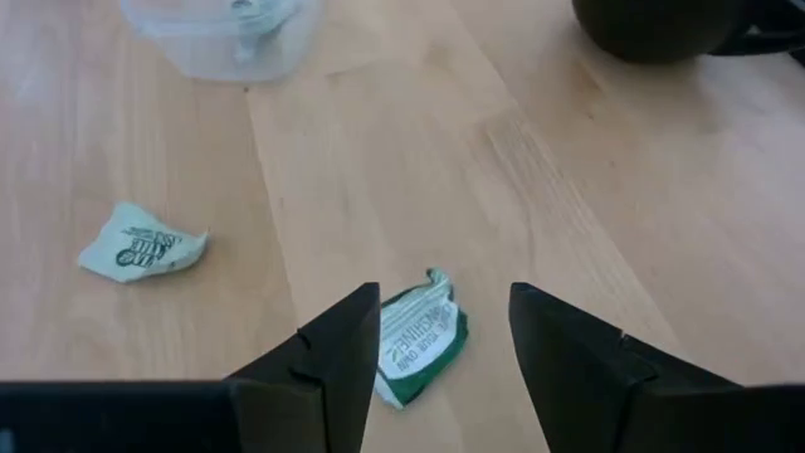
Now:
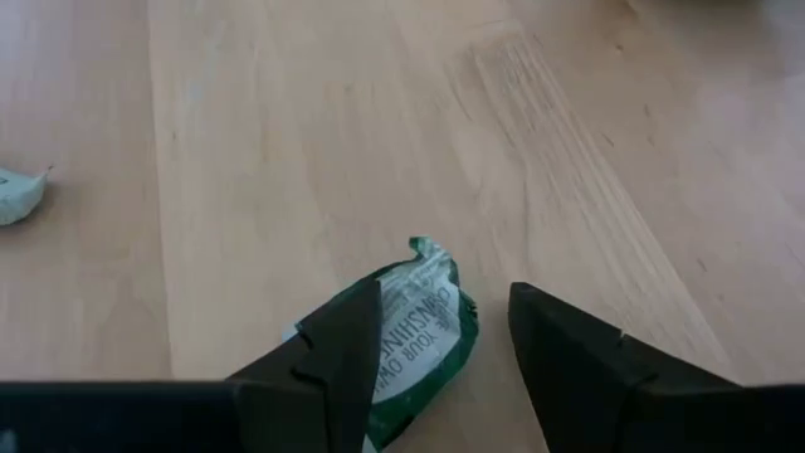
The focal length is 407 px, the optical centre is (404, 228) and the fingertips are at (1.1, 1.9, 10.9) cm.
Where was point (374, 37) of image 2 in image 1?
[413, 119]
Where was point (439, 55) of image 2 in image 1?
[461, 129]
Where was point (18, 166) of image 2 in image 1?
[184, 229]
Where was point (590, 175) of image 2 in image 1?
[573, 211]
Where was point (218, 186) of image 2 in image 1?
[317, 235]
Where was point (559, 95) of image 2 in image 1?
[548, 153]
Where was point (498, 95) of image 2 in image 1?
[505, 155]
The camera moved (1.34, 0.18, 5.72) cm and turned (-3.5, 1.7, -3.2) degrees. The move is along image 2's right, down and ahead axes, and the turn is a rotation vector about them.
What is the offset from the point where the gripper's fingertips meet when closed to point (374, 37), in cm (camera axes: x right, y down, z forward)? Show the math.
Match in image 1: (413, 119)
Lens distortion: small
Corrected for the turn = (413, 119) rotated by (3.5, -1.7, 3.2) degrees = (408, 92)
Shift in y = 92 − 37 = 55 px
Pixels from centre = 92 − 228 = -136 px
Depth = (focal length × move down − pixels from centre × move ahead) ÷ shift = (407 × 0.18 − (-136) × 5.72) ÷ 55 = (73.26 − (-777.92)) ÷ 55 = 851.18 ÷ 55 = 15.5 cm
Right of the camera = (x − centre x) × depth ÷ focal length = (374 − 404) × 15.5 ÷ 407 = -1.1 cm
Down from the camera = (y − centre y) × depth ÷ focal length = (37 − 228) × 15.5 ÷ 407 = -7.3 cm
Offset = (right, down, depth) − fingertips = (-1.1, -7.3, 15.5) − (1.1, 1.9, 10.9) = (-2.2, -9.2, 4.6) cm
Between the fingers? no
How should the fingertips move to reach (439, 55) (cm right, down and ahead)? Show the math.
Match in image 1: (461, 129)
Lens distortion: small
Corrected for the turn = (461, 129) rotated by (3.5, -1.7, 3.2) degrees = (456, 106)
Shift in y = 106 − 55 = 51 px
Pixels from centre = 106 − 228 = -122 px
Depth = (focal length × move down − pixels from centre × move ahead) ÷ shift = (407 × 0.18 − (-122) × 5.72) ÷ 51 = (73.26 − (-697.84)) ÷ 51 = 771.1 ÷ 51 = 15.1 cm
Right of the camera = (x − centre x) × depth ÷ focal length = (439 − 404) × 15.1 ÷ 407 = 1.3 cm
Down from the camera = (y − centre y) × depth ÷ focal length = (55 − 228) × 15.1 ÷ 407 = -6.4 cm
Offset = (right, down, depth) − fingertips = (1.3, -6.4, 15.1) − (1.1, 1.9, 10.9) = (0.2, -8.3, 4.2) cm
Between the fingers? no
